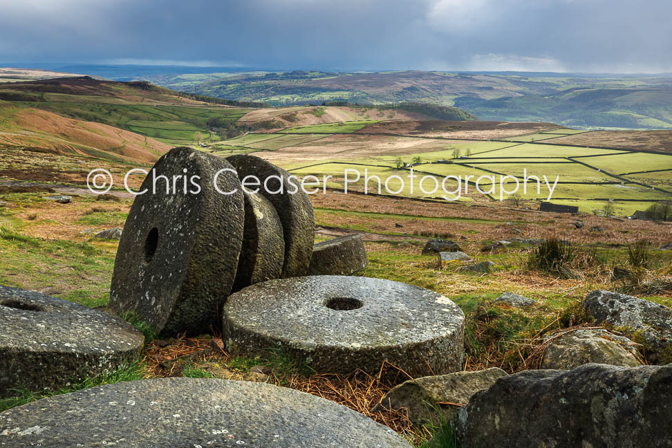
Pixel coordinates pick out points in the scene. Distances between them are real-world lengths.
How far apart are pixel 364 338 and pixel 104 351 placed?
116 inches

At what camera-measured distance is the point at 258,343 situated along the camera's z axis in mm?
6178

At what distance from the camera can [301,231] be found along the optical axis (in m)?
8.62

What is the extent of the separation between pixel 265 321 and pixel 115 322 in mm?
1979

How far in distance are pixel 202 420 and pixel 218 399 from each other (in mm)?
353

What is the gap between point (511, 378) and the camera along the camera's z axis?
3.13 m

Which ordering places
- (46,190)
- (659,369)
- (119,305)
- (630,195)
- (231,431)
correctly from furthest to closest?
1. (630,195)
2. (46,190)
3. (119,305)
4. (231,431)
5. (659,369)

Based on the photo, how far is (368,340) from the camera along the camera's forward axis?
597cm

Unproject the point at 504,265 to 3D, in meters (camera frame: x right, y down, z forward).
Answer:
(4.34, 1.03, 13.10)

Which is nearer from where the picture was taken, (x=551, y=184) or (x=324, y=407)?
(x=324, y=407)

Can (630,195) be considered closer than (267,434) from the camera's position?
No

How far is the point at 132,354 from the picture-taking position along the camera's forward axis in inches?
231

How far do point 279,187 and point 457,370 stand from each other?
4.06m

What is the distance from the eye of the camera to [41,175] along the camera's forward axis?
37.6m

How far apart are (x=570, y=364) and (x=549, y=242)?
307 inches

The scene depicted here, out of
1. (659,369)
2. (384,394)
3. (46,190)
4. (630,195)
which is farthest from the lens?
(630,195)

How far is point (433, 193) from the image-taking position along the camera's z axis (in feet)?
189

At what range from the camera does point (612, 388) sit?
2493 millimetres

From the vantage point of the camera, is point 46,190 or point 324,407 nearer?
point 324,407

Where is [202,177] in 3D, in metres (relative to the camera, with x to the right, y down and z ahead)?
(-1.96, -0.70, 7.16)

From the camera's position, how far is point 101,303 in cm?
940

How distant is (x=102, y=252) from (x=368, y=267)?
28.3 feet

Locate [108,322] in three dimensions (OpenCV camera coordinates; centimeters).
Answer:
(-293, 124, 642)
